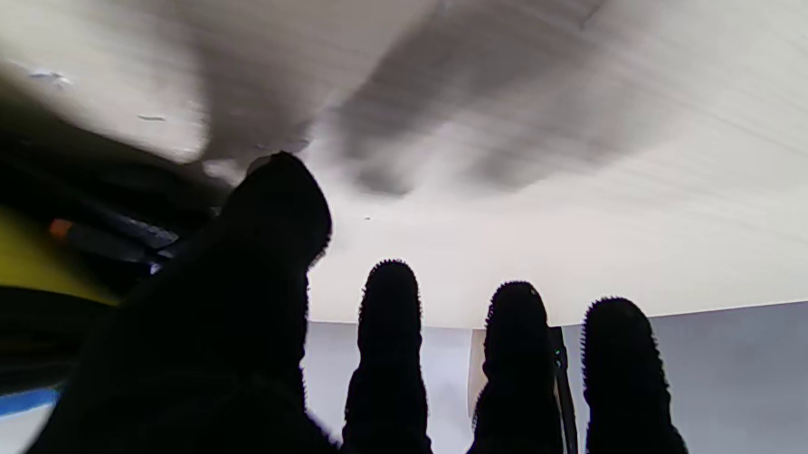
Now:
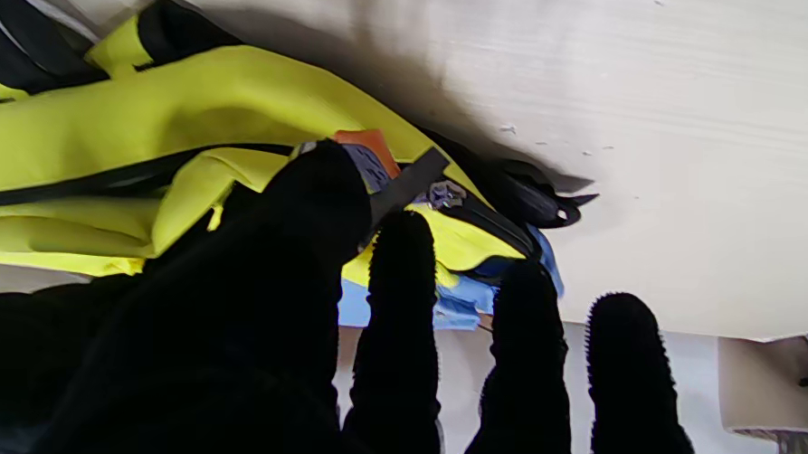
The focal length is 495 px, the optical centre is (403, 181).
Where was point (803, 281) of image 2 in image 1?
[559, 297]
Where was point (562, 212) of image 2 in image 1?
hidden
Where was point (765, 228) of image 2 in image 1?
[531, 256]
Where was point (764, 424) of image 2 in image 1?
hidden
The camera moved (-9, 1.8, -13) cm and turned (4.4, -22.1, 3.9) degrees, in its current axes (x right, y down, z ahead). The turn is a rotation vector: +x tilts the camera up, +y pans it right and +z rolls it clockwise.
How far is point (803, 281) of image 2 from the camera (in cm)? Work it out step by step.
Match in image 1: (559, 297)
Lens distortion: small
Without the rotation = (559, 297) rotated by (-4.4, 22.1, -3.9) degrees = (832, 351)
Shift in y = 351 − 281 = 70 px
Pixels from centre = 351 − 181 = 170 px
Depth = (focal length × move down − pixels from centre × move ahead) / shift = (495 × 1.8 − 170 × (-13)) / 70 = (891 − (-2210)) / 70 = 3101 / 70 = 44.3 cm
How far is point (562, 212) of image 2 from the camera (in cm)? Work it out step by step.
Match in image 1: hidden, so can't triangulate
Depth ≈ 29.3 cm
